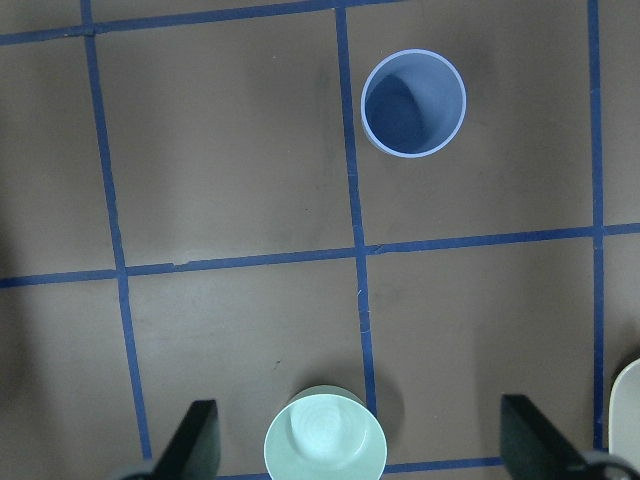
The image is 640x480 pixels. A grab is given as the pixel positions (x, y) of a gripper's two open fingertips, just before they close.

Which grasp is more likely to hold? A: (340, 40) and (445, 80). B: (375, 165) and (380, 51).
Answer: B

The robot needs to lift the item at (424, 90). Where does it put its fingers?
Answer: [[371, 66], [442, 152]]

